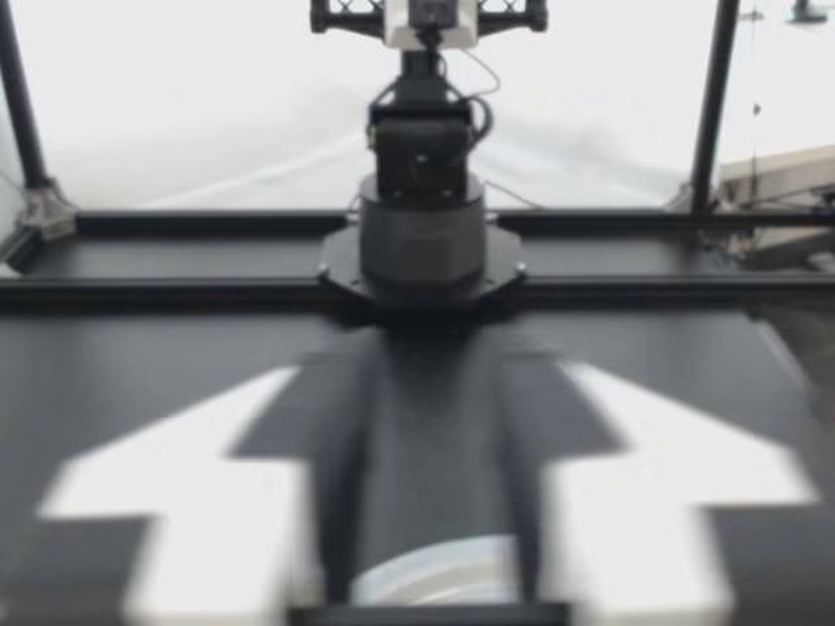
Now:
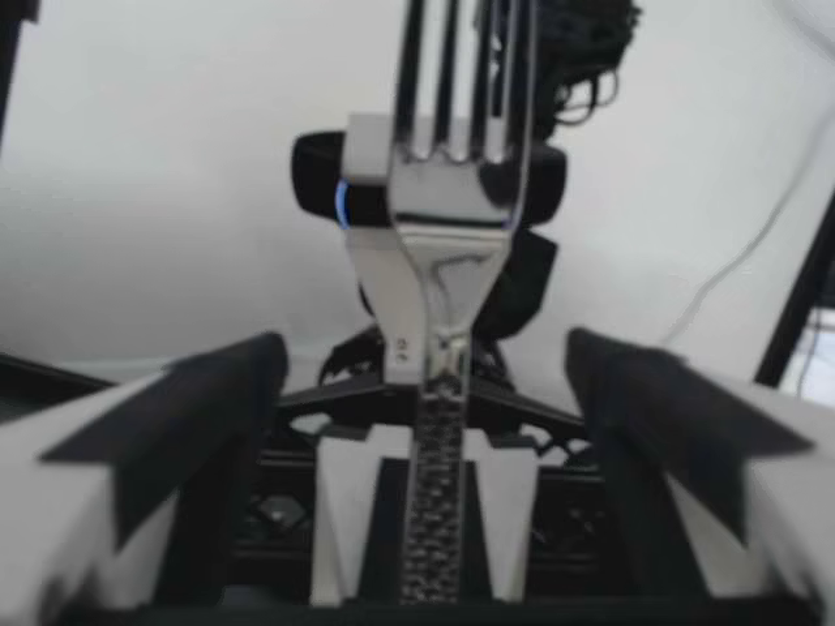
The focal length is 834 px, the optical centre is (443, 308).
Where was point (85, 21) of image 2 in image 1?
out of view
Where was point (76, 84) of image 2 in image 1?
out of view
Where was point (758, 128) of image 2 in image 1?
out of view
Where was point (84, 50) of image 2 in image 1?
out of view
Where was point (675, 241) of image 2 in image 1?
out of view
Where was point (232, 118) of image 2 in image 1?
out of view
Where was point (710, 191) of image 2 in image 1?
out of view
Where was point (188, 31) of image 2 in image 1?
out of view
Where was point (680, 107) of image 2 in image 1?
out of view
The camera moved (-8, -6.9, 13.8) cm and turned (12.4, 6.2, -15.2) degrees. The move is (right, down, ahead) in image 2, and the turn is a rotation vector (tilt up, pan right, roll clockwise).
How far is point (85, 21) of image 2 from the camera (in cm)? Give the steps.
Same point in image 1: out of view, so can't triangulate
Depth by eye ~ 76.5 cm
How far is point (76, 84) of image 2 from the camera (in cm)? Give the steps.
Same point in image 1: out of view, so can't triangulate
Depth by eye ~ 78.2 cm
